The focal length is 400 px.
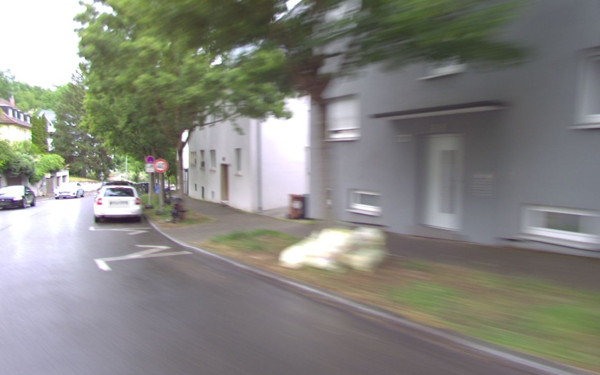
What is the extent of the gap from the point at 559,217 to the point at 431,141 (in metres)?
2.98

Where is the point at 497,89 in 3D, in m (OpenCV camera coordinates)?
(3.70, -1.79, 7.38)

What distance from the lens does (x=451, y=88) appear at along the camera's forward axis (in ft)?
26.9

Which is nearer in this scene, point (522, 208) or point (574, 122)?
point (574, 122)

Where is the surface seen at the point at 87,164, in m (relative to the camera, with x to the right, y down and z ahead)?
(-40.84, -4.27, 76.09)

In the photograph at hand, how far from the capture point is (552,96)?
6.60 metres

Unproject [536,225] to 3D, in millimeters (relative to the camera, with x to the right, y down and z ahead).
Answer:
(4228, 655, 7066)

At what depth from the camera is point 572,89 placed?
6.36 meters

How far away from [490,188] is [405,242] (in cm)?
195

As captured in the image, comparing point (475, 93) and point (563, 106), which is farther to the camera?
point (475, 93)

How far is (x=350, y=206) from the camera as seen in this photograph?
11.0 metres

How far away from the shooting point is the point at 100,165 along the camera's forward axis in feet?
249

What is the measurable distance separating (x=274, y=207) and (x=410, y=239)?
33.6ft

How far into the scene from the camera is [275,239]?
9.52 meters

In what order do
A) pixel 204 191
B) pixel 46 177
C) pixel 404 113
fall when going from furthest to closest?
pixel 46 177 > pixel 204 191 > pixel 404 113

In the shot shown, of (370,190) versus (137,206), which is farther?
(137,206)

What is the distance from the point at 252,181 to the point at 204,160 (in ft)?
41.3

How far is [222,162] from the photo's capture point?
22.9 meters

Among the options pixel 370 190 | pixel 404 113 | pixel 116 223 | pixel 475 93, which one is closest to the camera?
pixel 475 93

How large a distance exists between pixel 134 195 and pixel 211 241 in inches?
291

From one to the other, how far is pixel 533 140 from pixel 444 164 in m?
2.01

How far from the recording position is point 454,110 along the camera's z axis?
811cm

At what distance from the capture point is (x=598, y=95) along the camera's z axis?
629 centimetres
